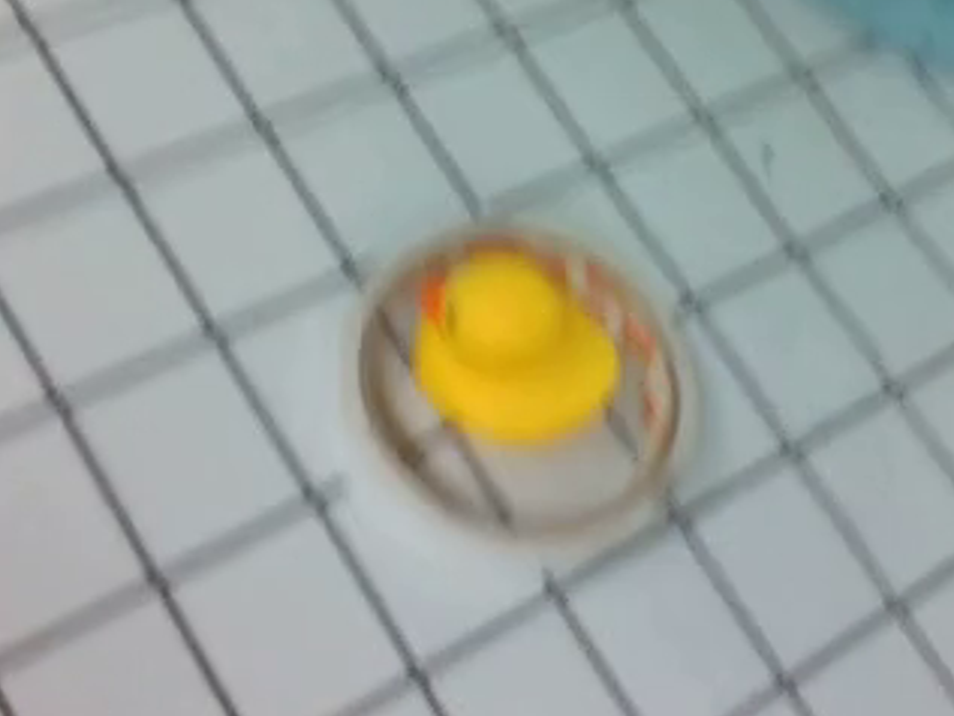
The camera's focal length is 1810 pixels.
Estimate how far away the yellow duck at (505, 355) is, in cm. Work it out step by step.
Physical span ≈ 5.1 cm
Edges: (433, 283), (580, 430)
Span in the image = √((580 − 433)² + (430 − 283)²) = 208 px
Distance from the camera = focal length × physical span / span in the image = 1810 × 5.1 / 208 = 44.4 cm
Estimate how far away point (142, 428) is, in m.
0.428
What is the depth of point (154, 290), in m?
0.445
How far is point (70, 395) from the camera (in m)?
0.426
